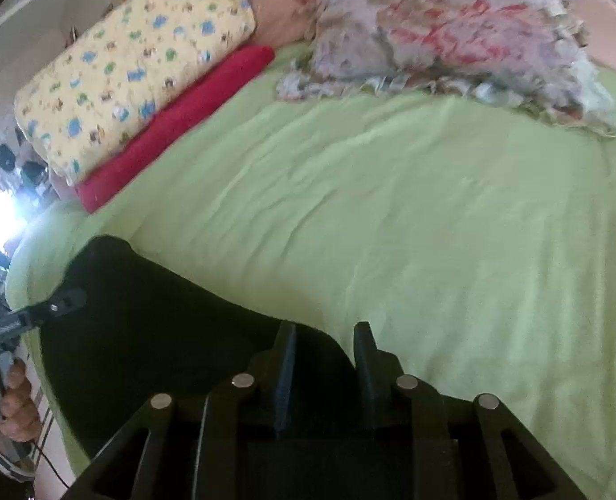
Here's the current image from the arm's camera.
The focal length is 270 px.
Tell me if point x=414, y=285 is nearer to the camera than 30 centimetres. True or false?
true
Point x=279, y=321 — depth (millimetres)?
147 millimetres
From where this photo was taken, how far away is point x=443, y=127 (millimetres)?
210 millimetres
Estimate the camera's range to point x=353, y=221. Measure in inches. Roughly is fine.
7 inches
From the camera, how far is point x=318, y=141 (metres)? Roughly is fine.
0.25 metres
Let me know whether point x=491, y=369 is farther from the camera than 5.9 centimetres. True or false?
true
